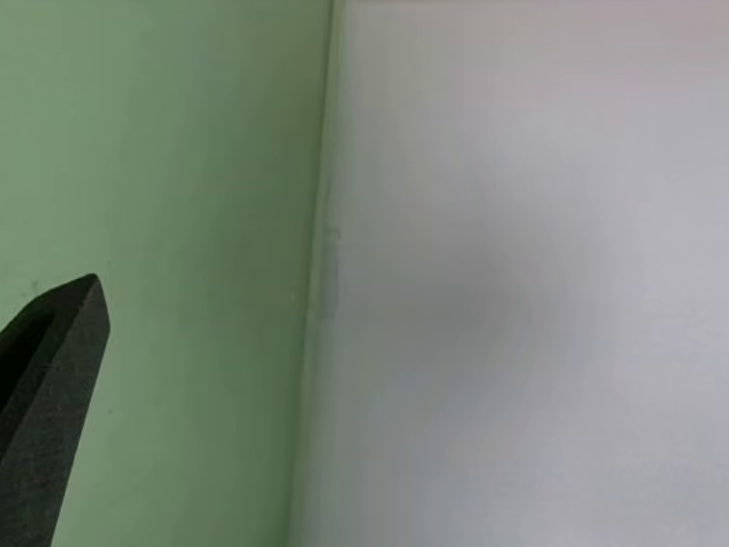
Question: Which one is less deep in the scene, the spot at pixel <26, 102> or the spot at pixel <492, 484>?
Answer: The spot at pixel <492, 484>.

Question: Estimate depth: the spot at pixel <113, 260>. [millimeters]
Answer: About 326 mm.

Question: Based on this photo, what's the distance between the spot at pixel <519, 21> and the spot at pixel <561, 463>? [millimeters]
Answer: About 152 mm.

